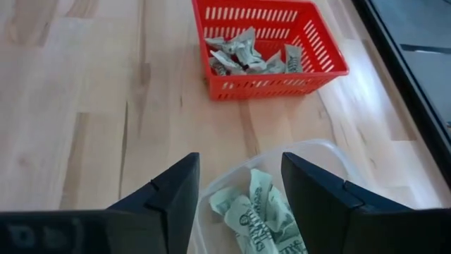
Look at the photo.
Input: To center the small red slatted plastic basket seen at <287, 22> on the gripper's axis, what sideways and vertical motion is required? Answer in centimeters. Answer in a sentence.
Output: Move the gripper 7.0 centimetres right and 7.6 centimetres up.
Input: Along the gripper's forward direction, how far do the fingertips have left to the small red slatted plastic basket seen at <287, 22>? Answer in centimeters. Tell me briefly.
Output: Around 22.4 centimetres forward.
